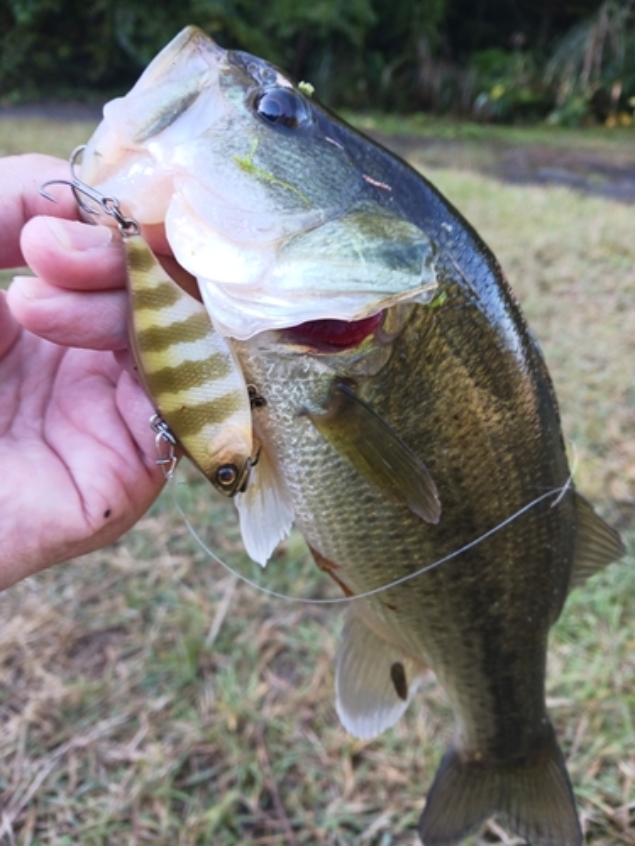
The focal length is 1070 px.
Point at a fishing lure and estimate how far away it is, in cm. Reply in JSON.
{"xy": [180, 361], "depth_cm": 20.5}
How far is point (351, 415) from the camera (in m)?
0.212
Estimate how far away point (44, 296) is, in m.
0.216
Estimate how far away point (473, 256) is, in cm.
22.0
